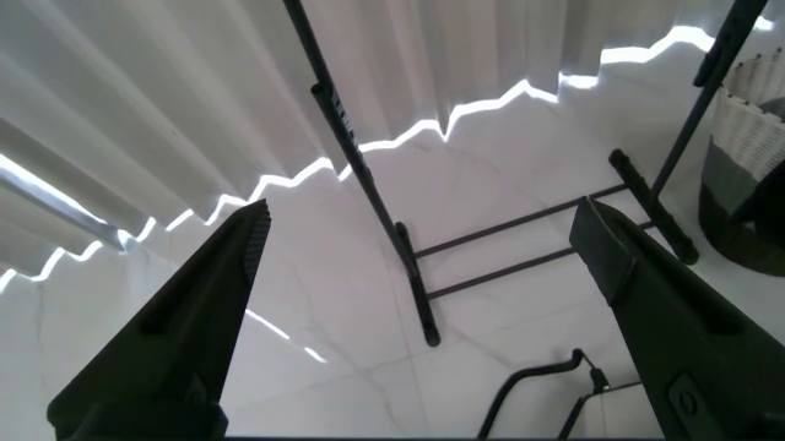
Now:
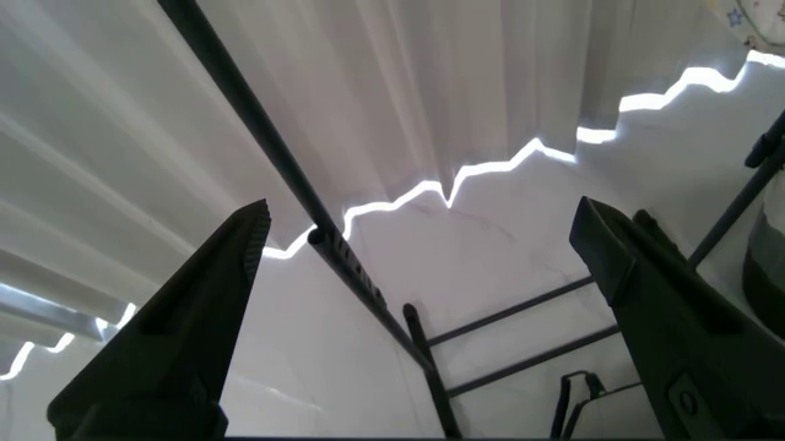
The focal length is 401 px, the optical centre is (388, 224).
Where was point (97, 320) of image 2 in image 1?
[120, 232]
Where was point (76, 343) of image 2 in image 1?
[101, 252]
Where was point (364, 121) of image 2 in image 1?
[370, 53]
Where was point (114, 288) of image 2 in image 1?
[139, 199]
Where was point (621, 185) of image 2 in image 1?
[601, 129]
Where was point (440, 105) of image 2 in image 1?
[440, 43]
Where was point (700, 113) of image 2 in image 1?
[683, 68]
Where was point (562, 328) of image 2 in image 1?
[535, 246]
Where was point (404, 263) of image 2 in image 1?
[399, 190]
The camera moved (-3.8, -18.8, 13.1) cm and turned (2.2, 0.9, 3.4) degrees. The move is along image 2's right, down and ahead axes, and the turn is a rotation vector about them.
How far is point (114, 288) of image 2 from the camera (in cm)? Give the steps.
Match in image 1: (139, 199)
Lens distortion: small
Corrected for the turn = (139, 199) rotated by (-2.2, -0.9, -3.4) degrees = (130, 229)
Parallax in y = 229 - 288 = -59 px
Pixels from centre = 229 - 224 = 5 px
Depth = (focal length * move down - pixels from centre * move ahead) / parallax = (401 * (-18.8) - 5 * 13.1) / (-59) = (-7538.8 - 65.5) / (-59) = -7604.3 / (-59) = 128.9 cm
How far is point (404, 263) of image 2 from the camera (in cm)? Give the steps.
Match in image 1: (399, 190)
Lens distortion: small
Corrected for the turn = (399, 190) rotated by (-2.2, -0.9, -3.4) degrees = (391, 205)
Parallax in y = 205 - 263 = -58 px
Pixels from centre = 205 - 224 = -19 px
Depth = (focal length * move down - pixels from centre * move ahead) / parallax = (401 * (-18.8) - (-19) * 13.1) / (-58) = (-7538.8 - (-248.9)) / (-58) = -7289.9 / (-58) = 125.7 cm
